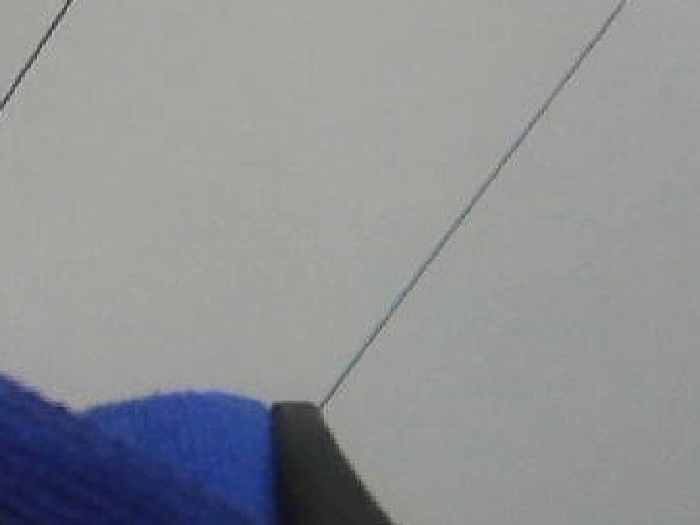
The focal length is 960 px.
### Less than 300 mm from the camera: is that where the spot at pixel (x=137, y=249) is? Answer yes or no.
No

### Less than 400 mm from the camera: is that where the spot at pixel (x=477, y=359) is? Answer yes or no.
No

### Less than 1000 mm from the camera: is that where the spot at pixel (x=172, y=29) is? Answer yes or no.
Yes

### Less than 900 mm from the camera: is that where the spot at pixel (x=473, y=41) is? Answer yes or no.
Yes

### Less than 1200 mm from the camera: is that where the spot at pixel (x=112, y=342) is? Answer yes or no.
Yes

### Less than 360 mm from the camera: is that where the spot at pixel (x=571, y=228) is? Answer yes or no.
No

